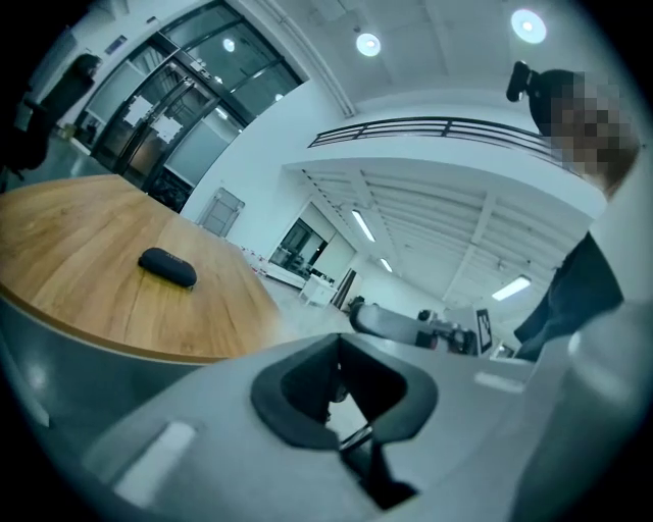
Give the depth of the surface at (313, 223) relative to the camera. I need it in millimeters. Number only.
4639
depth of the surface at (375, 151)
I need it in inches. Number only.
62.3
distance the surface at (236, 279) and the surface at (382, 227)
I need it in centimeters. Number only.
318.8
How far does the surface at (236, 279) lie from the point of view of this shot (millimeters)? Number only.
587
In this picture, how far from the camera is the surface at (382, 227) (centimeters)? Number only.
330.1
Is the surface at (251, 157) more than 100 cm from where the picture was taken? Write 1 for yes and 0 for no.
1
